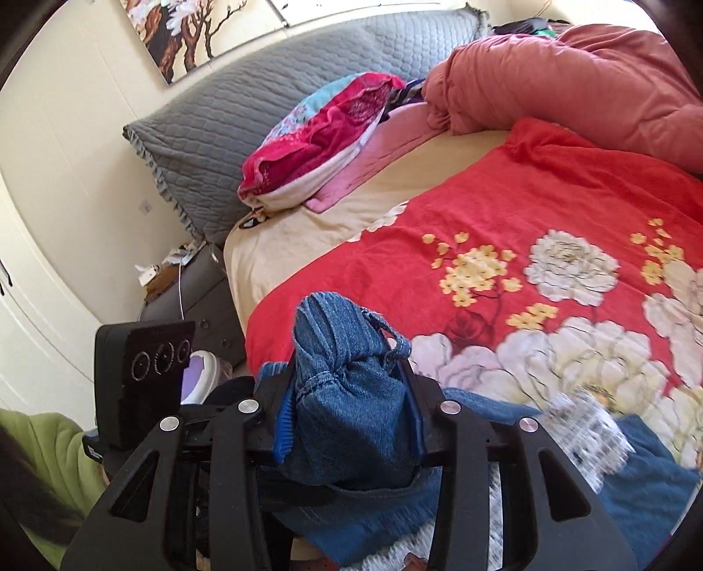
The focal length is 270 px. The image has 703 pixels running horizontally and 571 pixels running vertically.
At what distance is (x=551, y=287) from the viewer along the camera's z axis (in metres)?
0.21

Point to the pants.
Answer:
(650, 483)

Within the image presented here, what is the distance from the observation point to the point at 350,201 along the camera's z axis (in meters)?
0.59

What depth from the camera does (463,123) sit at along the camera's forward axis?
59.6cm

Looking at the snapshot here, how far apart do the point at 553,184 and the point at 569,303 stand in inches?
9.39

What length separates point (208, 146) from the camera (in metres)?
0.76

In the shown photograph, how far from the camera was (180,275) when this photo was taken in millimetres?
875

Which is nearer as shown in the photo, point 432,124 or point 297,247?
point 297,247

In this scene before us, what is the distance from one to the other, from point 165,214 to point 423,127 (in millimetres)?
1075

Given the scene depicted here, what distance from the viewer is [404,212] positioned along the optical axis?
41.3cm

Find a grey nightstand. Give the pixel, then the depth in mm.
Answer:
(193, 299), 856 mm

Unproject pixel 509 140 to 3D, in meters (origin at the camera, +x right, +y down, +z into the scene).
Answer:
(0.327, -0.305, 0.421)

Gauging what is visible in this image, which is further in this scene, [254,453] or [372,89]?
[372,89]

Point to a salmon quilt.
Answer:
(592, 88)

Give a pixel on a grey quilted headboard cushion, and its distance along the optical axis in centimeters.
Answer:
[246,110], 76.5 centimeters

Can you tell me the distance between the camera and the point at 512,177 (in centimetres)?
36.3

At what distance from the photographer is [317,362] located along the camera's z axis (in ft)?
0.33

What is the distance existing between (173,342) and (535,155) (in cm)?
56.3

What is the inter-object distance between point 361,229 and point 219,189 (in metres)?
0.65

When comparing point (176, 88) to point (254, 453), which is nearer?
point (254, 453)

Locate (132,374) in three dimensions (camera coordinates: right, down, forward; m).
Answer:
(-0.122, 0.048, 0.110)
